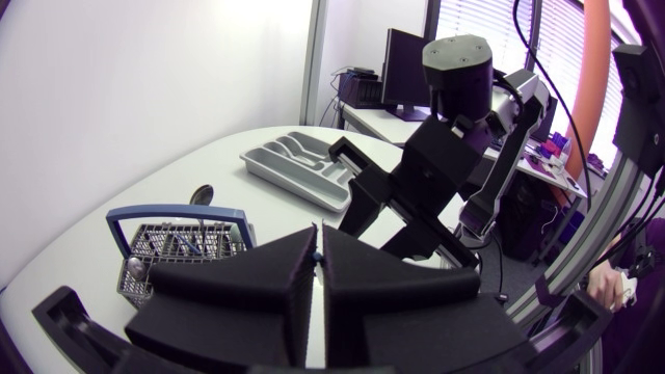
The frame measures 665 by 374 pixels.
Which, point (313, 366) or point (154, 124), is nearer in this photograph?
point (313, 366)

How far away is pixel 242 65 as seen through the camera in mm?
914

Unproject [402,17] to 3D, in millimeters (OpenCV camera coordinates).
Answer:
(734, -1400, 1745)

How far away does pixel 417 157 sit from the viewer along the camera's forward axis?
13.8cm

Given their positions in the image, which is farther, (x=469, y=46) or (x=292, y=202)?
(x=292, y=202)

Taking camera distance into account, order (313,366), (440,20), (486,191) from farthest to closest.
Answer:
1. (440,20)
2. (486,191)
3. (313,366)

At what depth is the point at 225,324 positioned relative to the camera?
0.111ft

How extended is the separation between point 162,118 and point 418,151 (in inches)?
31.65

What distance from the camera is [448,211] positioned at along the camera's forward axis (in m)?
0.649

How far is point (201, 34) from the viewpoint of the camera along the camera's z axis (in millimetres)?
658

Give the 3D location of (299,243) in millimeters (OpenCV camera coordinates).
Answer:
(-8, 25, 76)

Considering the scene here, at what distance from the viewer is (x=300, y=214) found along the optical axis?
0.583 meters

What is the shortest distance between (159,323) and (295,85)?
1433 mm

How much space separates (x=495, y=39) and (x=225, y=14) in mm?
2473

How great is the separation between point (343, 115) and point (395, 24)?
112.3 centimetres

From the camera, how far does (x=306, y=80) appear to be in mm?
1039

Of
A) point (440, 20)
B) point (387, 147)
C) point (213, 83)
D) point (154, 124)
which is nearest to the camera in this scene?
point (154, 124)

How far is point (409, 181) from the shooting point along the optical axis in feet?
0.541

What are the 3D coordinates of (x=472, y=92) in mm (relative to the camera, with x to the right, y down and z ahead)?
(107, -55, 138)

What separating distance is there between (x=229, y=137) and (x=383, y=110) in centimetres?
106.0

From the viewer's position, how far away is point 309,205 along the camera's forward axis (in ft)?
2.034

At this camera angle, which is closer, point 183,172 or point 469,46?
point 469,46

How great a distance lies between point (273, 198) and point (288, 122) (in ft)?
2.890
